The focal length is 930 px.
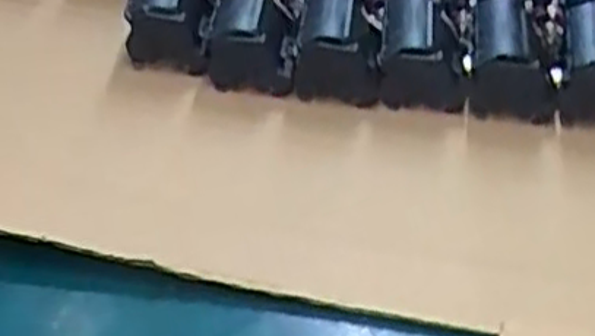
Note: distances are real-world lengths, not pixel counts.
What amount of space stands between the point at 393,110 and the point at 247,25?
92mm

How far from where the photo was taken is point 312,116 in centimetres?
50.7

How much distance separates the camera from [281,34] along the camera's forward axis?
0.49 meters

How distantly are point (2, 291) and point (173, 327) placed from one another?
8.4 cm

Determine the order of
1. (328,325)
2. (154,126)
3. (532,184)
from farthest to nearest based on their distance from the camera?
(154,126), (532,184), (328,325)

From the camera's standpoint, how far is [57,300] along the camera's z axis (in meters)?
0.42

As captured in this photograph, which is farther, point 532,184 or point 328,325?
point 532,184

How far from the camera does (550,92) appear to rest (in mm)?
494

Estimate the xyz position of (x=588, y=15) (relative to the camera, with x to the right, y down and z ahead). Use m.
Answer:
(0.156, -0.082, 0.505)

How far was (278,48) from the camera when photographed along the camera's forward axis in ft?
1.61

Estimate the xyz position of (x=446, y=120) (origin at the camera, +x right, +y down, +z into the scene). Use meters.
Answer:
(0.080, -0.025, 0.501)

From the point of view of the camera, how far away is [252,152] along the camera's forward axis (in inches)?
20.41

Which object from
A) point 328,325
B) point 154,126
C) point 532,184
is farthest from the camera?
point 154,126

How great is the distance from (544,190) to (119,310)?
215mm

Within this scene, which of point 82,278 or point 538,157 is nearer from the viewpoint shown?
point 82,278

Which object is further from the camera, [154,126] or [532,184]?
[154,126]

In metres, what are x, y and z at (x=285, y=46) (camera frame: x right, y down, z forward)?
(-0.006, -0.065, 0.496)

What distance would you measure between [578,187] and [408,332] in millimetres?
125

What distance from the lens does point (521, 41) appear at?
0.49m

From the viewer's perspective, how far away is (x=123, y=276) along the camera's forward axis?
1.395ft

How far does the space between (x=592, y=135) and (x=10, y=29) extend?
325mm

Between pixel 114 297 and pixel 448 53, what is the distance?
21.5 centimetres

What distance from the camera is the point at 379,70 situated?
1.627 feet
